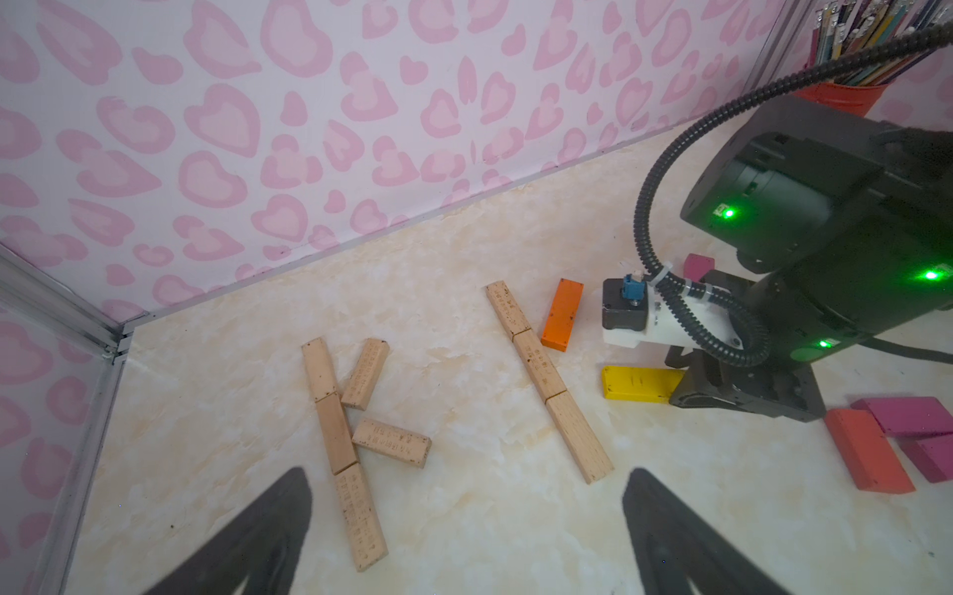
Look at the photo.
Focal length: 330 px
Sliding the yellow block at (646, 385) straight sideways in the image until it meets the wooden block at (395, 443), which direction would it travel: left or right? -> Left
If a robot used the wooden block at (395, 443)'s position as its estimate of where the yellow block at (646, 385) is, which way would that estimate be off in the image, right or left? -> Left
